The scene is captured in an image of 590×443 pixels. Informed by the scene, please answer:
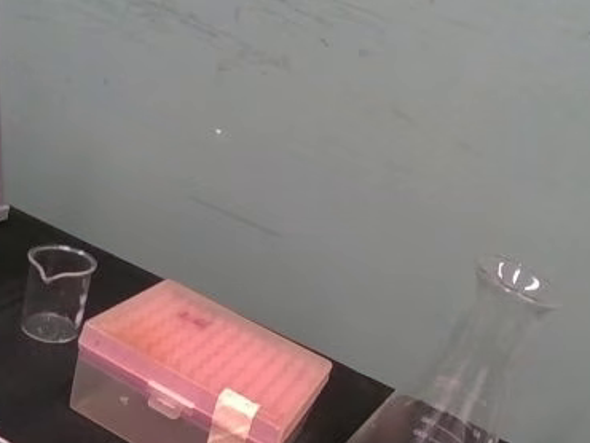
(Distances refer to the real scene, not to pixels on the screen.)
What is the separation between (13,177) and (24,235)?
408mm

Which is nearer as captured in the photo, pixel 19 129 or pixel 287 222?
pixel 287 222

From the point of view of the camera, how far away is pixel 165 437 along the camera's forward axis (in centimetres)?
30.5

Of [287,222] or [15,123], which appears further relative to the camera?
[15,123]

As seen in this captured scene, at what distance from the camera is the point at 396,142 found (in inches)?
26.56

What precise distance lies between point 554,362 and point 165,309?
0.485 metres

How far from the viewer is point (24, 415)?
1.029 ft

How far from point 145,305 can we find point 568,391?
1.691 feet

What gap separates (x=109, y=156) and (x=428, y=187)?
394 millimetres

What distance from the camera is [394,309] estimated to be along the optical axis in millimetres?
714

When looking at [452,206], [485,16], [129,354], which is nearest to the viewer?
[129,354]

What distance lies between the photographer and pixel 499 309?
288 millimetres

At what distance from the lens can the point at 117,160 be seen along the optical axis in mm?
792

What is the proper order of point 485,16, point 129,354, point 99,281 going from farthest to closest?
point 485,16 → point 99,281 → point 129,354

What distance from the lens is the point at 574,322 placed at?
651mm

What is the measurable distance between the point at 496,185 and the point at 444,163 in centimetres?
5.8

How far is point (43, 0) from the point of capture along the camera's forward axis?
2.542 ft

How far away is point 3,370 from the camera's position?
33.9 cm

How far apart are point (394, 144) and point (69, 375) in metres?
0.432

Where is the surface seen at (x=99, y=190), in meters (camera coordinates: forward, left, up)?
(0.810, 0.250, 0.039)

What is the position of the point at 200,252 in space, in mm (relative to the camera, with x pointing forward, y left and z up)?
(783, 118, -40)

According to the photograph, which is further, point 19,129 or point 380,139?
point 19,129

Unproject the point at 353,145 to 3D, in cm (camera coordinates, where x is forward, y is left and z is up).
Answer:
(69.0, -6.2, 8.0)
